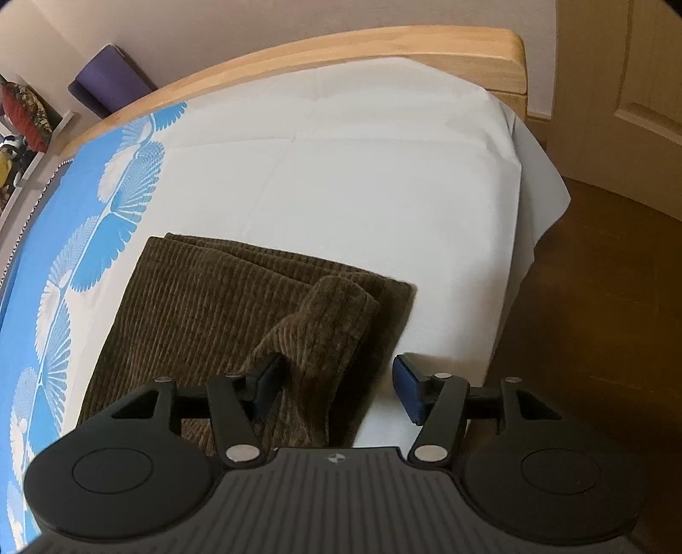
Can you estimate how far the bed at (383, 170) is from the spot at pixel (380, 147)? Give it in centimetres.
2.5
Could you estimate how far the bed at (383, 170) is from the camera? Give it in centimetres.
21.7
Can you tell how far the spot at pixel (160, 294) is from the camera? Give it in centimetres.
23.3
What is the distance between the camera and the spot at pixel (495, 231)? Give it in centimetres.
17.4
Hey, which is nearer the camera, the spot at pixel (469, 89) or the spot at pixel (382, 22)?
spot at pixel (469, 89)
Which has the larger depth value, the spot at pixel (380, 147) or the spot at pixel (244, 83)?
spot at pixel (244, 83)
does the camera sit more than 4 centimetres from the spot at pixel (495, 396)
yes
